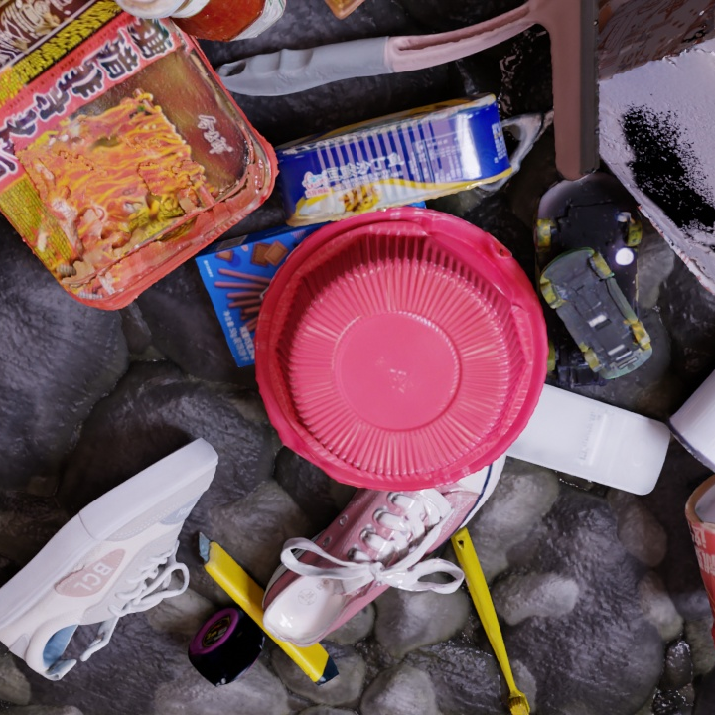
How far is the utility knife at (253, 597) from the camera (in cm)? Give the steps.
Edges: (197, 538), (333, 678)
Actual size parallel to the image plane ~ 15.4 cm
Apparent size = sqrt((333 - 197)**2 + (678 - 538)**2) = 195 px
Focal length ~ 910 px
Distance = focal length * actual size / apparent size = 910 * 15.4 / 195 = 71.9 cm
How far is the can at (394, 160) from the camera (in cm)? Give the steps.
Edges: (280, 190), (504, 132)
Actual size parallel to the image plane ~ 14.3 cm
Apparent size = sqrt((504 - 280)**2 + (190 - 132)**2) = 231 px
Distance = focal length * actual size / apparent size = 910 * 14.3 / 231 = 56.3 cm
